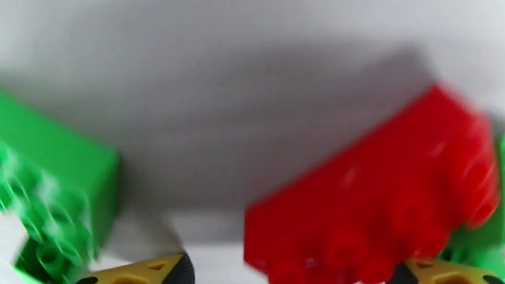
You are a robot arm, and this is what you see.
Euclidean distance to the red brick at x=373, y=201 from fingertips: 5 cm
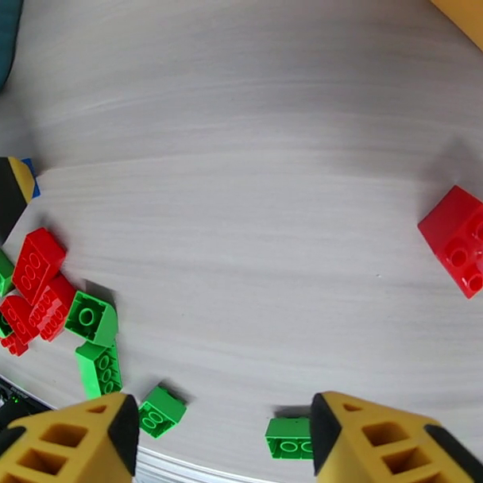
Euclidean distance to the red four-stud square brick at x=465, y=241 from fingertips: 11 cm
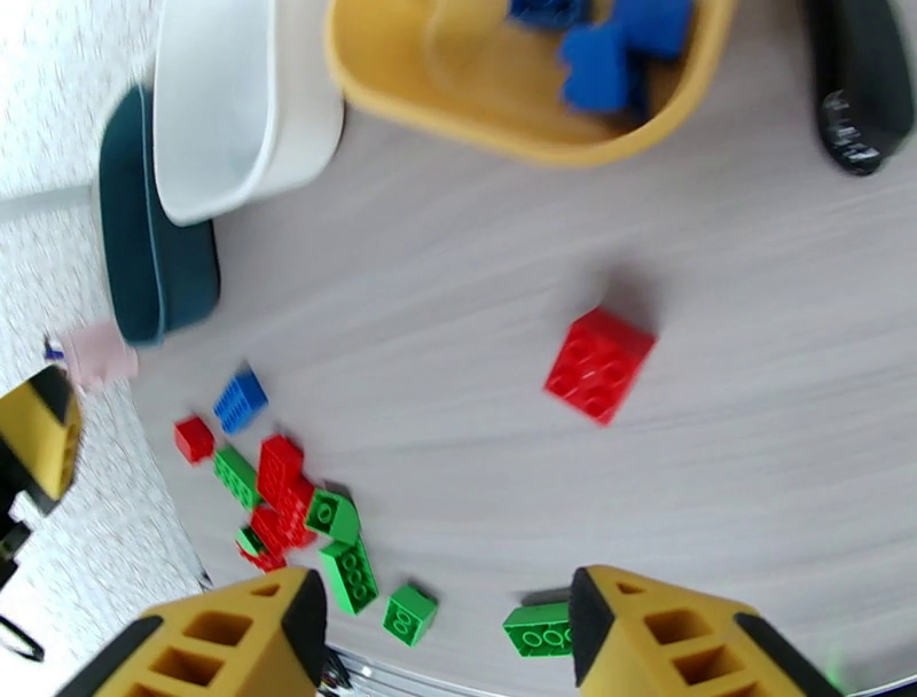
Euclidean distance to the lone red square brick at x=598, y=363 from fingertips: 11 cm
